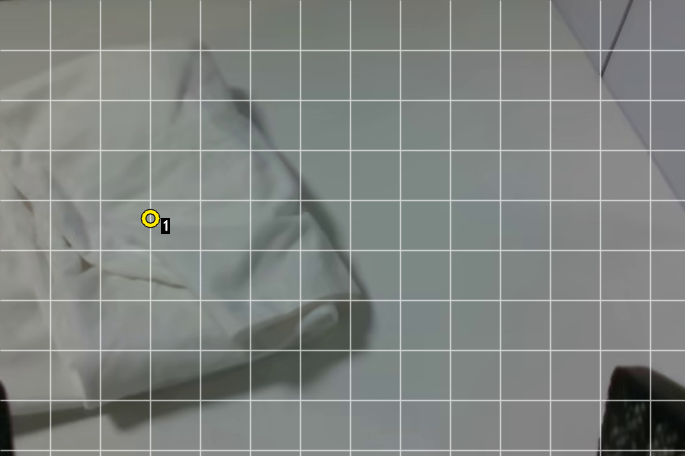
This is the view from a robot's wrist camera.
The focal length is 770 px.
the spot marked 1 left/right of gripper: left
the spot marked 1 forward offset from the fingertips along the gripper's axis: 35.6 centimeters
